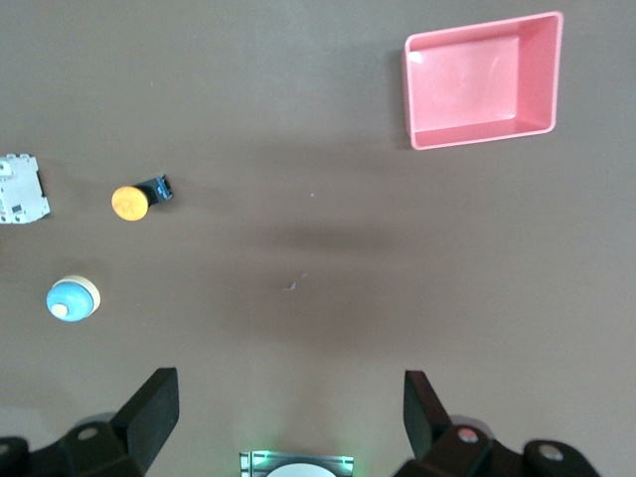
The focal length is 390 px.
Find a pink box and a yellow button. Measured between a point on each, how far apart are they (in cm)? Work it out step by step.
Pink box: pixel (482, 81), depth ~ 43.7 cm
Yellow button: pixel (131, 206), depth ~ 42.3 cm
Offset in the image plane ~ 41.9 cm
Depth offset = 43.7 - 42.3 = 1.4 cm
Distance = sqrt(offset in the image plane**2 + depth offset**2) = sqrt(41.9**2 + 1.4**2) = 41.9 cm
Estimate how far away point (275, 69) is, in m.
0.44
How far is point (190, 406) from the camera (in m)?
0.63
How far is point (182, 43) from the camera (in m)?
0.43
